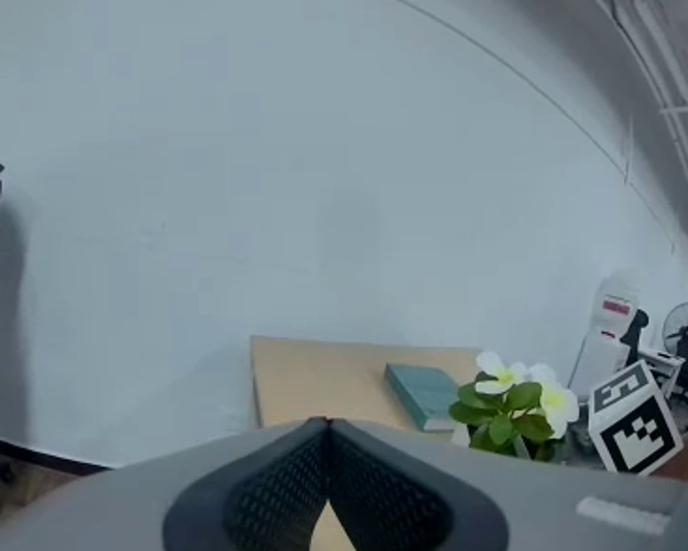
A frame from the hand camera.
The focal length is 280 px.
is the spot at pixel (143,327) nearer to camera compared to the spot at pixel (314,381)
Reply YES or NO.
NO

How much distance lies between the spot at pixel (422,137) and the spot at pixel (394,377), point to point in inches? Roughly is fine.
The spot at pixel (422,137) and the spot at pixel (394,377) sit about 33 in from each other.

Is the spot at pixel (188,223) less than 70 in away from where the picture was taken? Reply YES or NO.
YES

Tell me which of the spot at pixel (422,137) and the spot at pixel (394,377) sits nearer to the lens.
For the spot at pixel (422,137) versus the spot at pixel (394,377), closer to the camera is the spot at pixel (394,377).

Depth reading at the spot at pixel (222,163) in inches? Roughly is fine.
The spot at pixel (222,163) is at a depth of 30 in.

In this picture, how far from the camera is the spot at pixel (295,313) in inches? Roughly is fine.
The spot at pixel (295,313) has a depth from the camera of 36 in.

